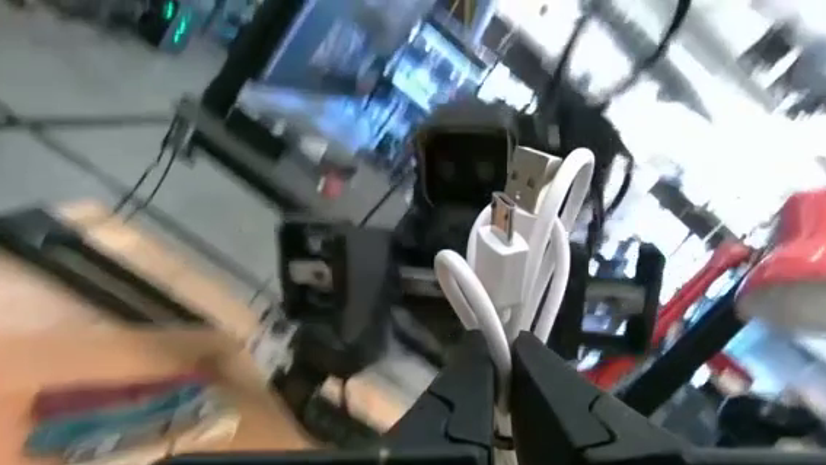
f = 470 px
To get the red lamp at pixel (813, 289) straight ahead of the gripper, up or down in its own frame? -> down
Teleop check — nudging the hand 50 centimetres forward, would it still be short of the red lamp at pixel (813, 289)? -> No
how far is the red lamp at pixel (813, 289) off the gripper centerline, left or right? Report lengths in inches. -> 11.8 right
